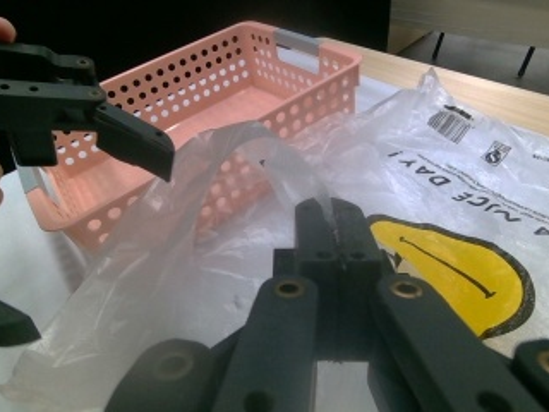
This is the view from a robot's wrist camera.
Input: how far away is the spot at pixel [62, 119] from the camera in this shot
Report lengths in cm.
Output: 16.7 centimetres
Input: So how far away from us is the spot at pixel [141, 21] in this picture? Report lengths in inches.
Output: 31.4 inches
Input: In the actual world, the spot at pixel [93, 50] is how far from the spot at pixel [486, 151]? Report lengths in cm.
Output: 75.9 centimetres
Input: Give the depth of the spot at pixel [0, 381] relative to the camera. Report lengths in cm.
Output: 26.8 centimetres
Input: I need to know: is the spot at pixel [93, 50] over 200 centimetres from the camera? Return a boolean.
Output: false
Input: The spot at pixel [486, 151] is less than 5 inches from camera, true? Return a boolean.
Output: false
